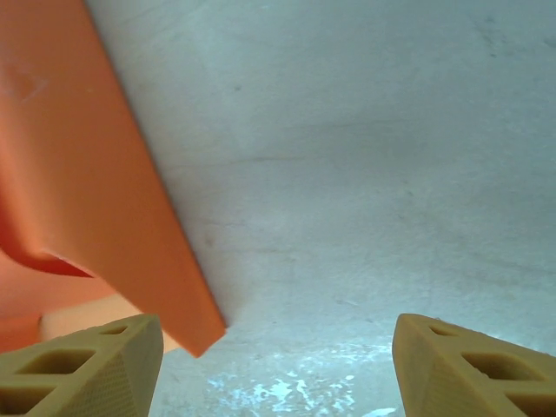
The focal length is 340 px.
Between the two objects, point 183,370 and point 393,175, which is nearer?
point 393,175

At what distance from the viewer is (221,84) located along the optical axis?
6.57 inches

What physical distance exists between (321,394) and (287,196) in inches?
3.81

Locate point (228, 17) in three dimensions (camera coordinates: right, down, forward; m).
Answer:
(-0.022, -0.090, 0.162)

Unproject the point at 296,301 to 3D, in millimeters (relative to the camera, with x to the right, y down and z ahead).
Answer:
(10, 45, 164)

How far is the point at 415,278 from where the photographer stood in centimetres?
14.1

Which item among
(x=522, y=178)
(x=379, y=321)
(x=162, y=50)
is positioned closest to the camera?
(x=522, y=178)

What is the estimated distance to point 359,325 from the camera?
15.3cm

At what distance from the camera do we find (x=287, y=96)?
155mm

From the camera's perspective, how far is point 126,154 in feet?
0.564

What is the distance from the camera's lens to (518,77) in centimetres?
12.0

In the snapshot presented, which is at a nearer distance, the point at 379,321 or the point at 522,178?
the point at 522,178

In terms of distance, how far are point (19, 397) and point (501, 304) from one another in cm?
14.9

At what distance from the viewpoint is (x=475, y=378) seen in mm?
61

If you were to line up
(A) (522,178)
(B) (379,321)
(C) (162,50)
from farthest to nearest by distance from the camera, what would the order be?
(C) (162,50)
(B) (379,321)
(A) (522,178)

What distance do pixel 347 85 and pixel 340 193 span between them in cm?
4.6

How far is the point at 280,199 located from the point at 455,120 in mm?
79

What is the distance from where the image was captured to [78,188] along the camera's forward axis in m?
0.140

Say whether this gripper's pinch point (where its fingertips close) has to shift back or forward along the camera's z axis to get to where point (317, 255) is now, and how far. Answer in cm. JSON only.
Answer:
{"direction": "forward", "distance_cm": 6.3}

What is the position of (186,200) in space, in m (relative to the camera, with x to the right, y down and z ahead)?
(-0.048, -0.003, 0.183)

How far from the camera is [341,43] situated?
143 mm

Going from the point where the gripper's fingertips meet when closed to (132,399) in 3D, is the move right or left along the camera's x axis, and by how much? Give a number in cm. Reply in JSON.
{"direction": "left", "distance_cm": 3.4}

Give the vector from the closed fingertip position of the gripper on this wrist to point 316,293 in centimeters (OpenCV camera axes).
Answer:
(1.8, 0.6, 6.5)

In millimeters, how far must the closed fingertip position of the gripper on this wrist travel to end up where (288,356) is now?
85

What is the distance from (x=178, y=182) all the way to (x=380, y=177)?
10.4 cm

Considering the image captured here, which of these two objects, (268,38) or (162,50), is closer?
(268,38)

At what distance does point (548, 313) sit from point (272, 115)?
13.4 centimetres
